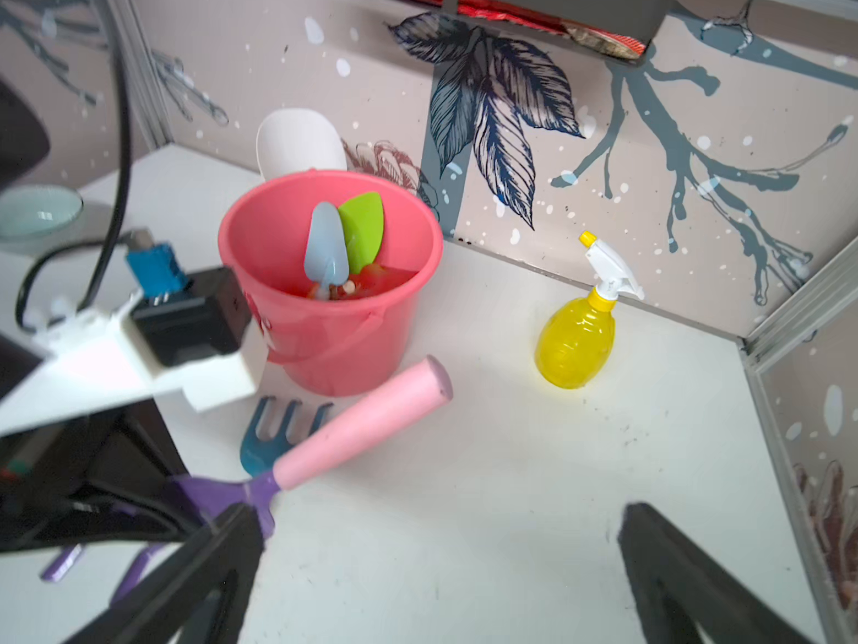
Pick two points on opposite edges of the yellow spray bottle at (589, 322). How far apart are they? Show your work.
True span ≈ 18.1 cm
Edge pixels: (563, 388), (617, 254)
Span in pixels = √((617 − 563)² + (388 − 254)²) = 144 px
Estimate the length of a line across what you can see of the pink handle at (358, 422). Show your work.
True span ≈ 2.2 cm
Edge pixels: (350, 408), (373, 446)
Span in pixels = √((373 − 350)² + (446 − 408)²) = 44 px
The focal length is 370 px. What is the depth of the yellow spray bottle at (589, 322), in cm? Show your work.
Depth = focal length × true span / span in pixels = 370 × 18.1 / 144 = 46.5 cm
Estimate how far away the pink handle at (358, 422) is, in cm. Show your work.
Depth = focal length × true span / span in pixels = 370 × 2.2 / 44 = 18.5 cm
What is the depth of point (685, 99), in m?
0.509
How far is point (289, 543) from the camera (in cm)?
34.5
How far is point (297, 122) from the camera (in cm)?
52.5
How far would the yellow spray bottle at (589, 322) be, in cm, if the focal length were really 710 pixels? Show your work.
Depth = focal length × true span / span in pixels = 710 × 18.1 / 144 = 89.2 cm
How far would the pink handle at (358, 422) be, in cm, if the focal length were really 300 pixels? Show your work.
Depth = focal length × true span / span in pixels = 300 × 2.2 / 44 = 15.0 cm
